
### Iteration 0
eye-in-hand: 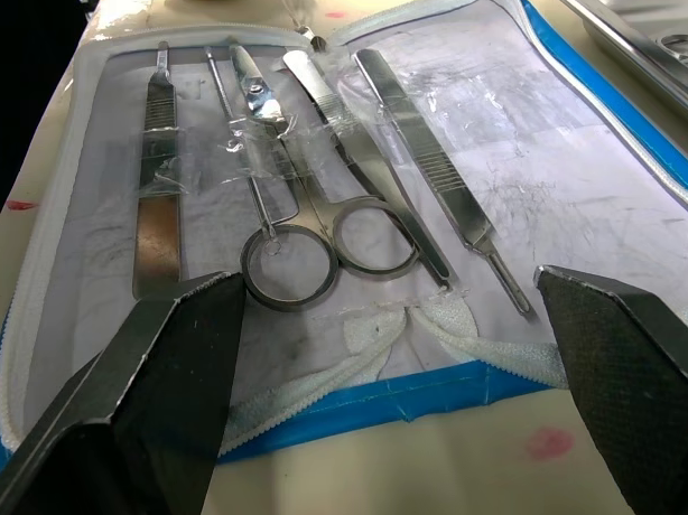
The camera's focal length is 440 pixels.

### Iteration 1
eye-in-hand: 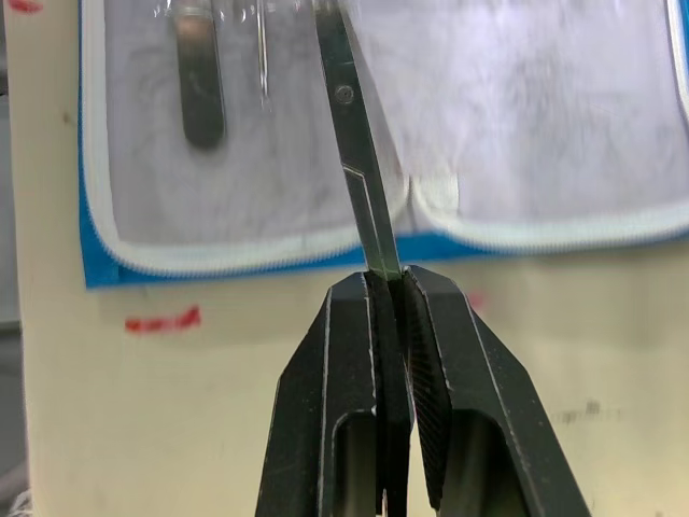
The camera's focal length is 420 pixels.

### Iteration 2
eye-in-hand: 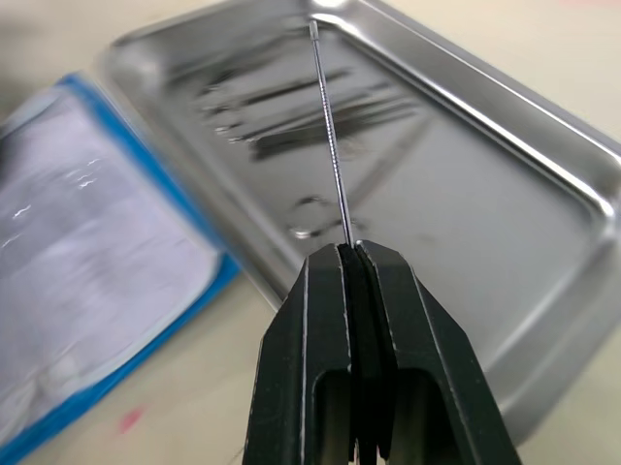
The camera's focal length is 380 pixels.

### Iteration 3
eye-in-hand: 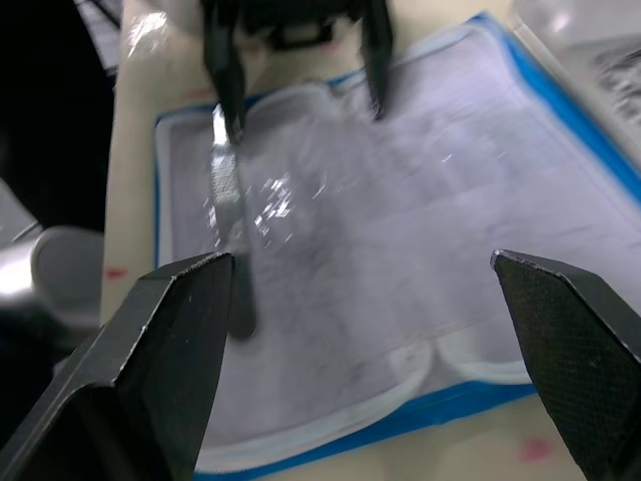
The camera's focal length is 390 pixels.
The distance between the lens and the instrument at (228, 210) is 162 mm.
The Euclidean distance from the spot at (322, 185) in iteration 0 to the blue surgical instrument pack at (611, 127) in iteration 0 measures 91 mm.
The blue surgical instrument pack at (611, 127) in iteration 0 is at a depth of 133 mm.
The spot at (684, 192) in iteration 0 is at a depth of 114 mm.
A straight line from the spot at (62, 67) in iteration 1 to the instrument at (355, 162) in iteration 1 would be 88 mm long.
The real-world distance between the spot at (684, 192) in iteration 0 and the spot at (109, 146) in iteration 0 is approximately 166 mm.
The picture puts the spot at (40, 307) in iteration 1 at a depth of 116 mm.
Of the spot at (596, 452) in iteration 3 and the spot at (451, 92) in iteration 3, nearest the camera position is the spot at (596, 452) in iteration 3.
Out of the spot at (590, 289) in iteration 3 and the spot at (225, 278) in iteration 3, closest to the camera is the spot at (590, 289) in iteration 3.
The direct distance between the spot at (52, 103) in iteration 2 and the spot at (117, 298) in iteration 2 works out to 157 mm.
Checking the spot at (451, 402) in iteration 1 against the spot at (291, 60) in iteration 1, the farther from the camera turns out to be the spot at (291, 60) in iteration 1.
